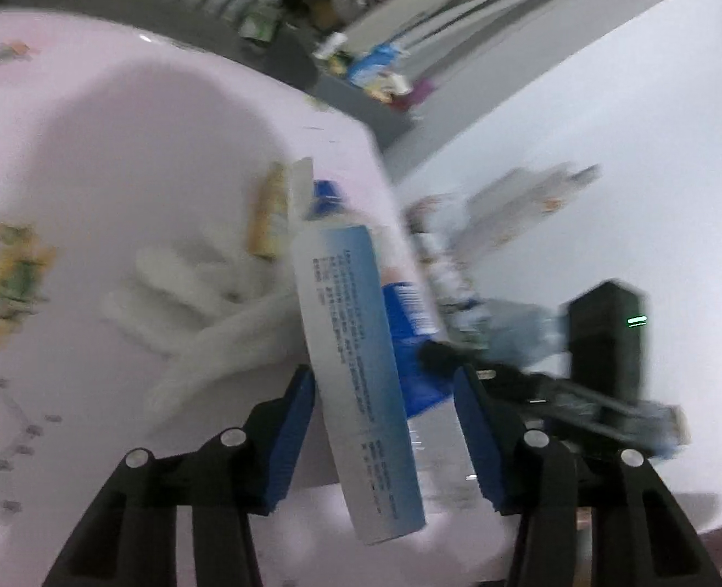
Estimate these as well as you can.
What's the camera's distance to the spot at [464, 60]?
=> 116.0 cm.
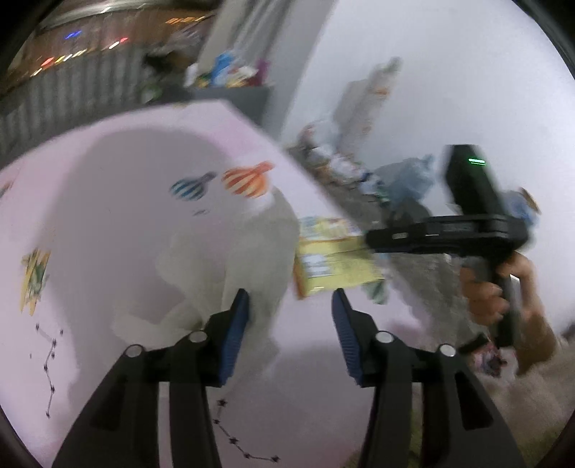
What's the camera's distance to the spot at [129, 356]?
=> 6.2 cm.
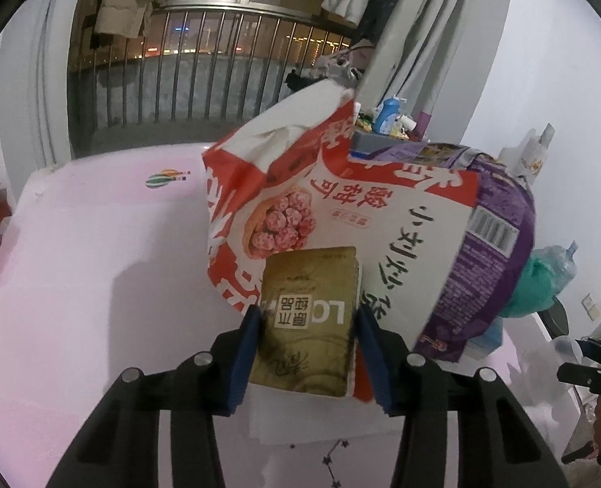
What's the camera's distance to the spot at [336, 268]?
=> 12.4 cm.
